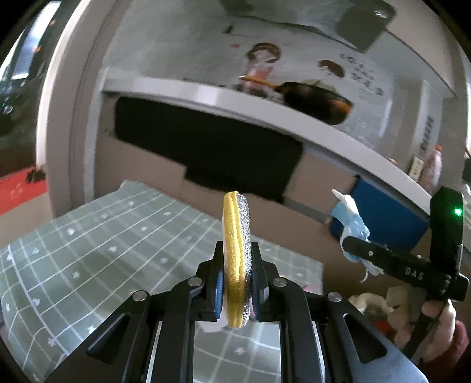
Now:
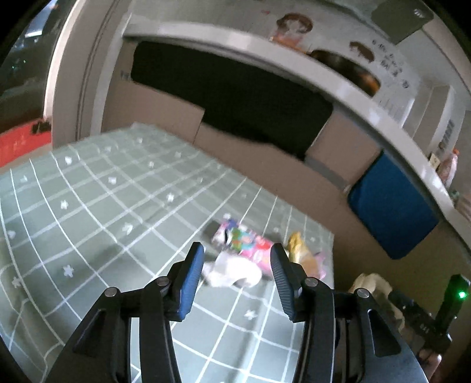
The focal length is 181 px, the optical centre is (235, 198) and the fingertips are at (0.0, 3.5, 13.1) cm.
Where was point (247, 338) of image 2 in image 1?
[238, 369]
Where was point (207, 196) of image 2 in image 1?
[196, 253]
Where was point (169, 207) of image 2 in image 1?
[164, 269]
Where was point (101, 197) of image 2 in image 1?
[105, 266]
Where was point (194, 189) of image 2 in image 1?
[184, 249]
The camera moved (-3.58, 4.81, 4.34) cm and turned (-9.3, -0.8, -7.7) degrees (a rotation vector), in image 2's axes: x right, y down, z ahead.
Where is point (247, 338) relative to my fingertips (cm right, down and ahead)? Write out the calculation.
Match in image 1: (238, 369)
Lens distortion: too large to triangulate
Depth by eye ≈ 15.7 cm
Right of the camera ≈ 1.3 cm
Down from the camera ≈ 15.7 cm
From the fingertips = (right, down, depth) - fingertips = (1.3, 15.7, 15.7) - (0.0, 3.5, 13.1) = (1.3, 12.2, 2.6) cm
Would closing now pinch that exact spot? no
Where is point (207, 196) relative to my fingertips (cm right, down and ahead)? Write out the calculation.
Match in image 1: (196, 253)
Lens distortion: too large to triangulate
Depth by eye ≈ 33.7 cm
Right of the camera = (x - centre x) · depth / focal length = (207 - 235) · 33.7 / 181 = -5.2 cm
Down from the camera = (y - centre y) · depth / focal length = (196 - 198) · 33.7 / 181 = -0.4 cm
From the fingertips = (right, down, depth) - fingertips = (-5.2, -0.4, 33.7) - (0.0, 3.5, 13.1) = (-5.2, -3.9, 20.6) cm
Would closing now pinch that exact spot? no
